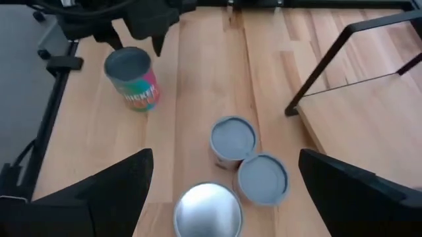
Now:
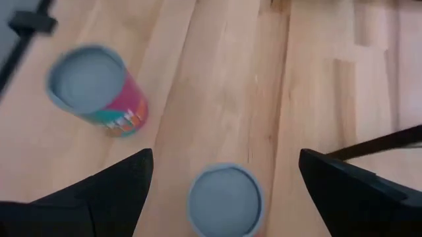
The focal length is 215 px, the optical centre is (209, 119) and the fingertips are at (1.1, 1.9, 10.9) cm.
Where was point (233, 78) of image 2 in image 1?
[217, 75]
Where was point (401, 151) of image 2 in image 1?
[328, 92]
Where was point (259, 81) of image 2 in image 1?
[235, 74]
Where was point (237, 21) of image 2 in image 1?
[210, 38]
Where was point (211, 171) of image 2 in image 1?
[220, 123]
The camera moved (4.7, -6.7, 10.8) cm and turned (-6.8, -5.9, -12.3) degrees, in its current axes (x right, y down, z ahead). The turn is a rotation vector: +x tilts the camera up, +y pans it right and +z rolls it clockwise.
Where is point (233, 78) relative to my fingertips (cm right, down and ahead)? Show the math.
Same point in image 1: (217, 75)
Lens distortion: small
Without the rotation = (217, 75) rotated by (6.8, 5.9, 12.3) degrees = (252, 52)
Shift in y = 52 - 78 = -26 px
Pixels from centre = 52 - 119 = -67 px
Depth = (focal length · move down - pixels from centre · move ahead) / shift = (215 · (-6.7) - (-67) · 10.8) / (-26) = (-1440.5 - (-723.6)) / (-26) = -716.9 / (-26) = 27.6 cm
Right of the camera ≈ 3.1 cm
Down from the camera ≈ -5.4 cm
Offset = (right, down, depth) - fingertips = (3.1, -5.4, 27.6) - (1.1, 1.9, 10.9) = (2.0, -7.3, 16.7) cm
Would the fingertips close on that exact spot? no
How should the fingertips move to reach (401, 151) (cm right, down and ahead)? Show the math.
Same point in image 1: (328, 92)
Lens distortion: small
Without the rotation = (328, 92) rotated by (6.8, 5.9, 12.3) degrees = (367, 94)
Shift in y = 94 - 151 = -57 px
Pixels from centre = 94 - 119 = -25 px
Depth = (focal length · move down - pixels from centre · move ahead) / shift = (215 · (-6.7) - (-25) · 10.8) / (-57) = (-1440.5 - (-270)) / (-57) = -1170.5 / (-57) = 20.5 cm
Right of the camera ≈ 18.6 cm
Down from the camera ≈ 3.1 cm
Offset = (right, down, depth) - fingertips = (18.6, 3.1, 20.5) - (1.1, 1.9, 10.9) = (17.5, 1.2, 9.6) cm
Would the fingertips close on that exact spot? no
